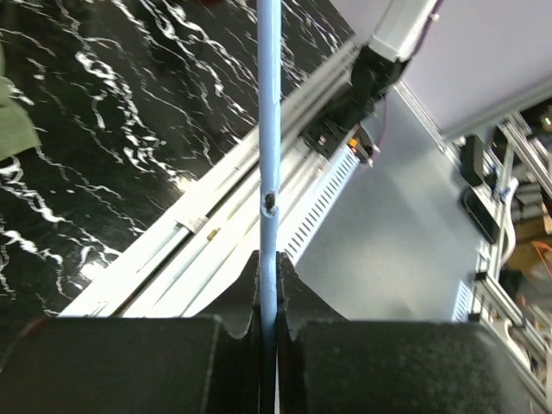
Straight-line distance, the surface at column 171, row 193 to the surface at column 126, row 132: 8.9 cm.
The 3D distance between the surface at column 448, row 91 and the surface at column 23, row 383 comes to 91.7 cm.
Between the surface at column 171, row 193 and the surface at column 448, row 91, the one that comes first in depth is the surface at column 171, row 193.
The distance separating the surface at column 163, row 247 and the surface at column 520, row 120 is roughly 134.9 cm.
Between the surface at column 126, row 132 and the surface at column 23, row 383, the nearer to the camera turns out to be the surface at column 23, row 383.
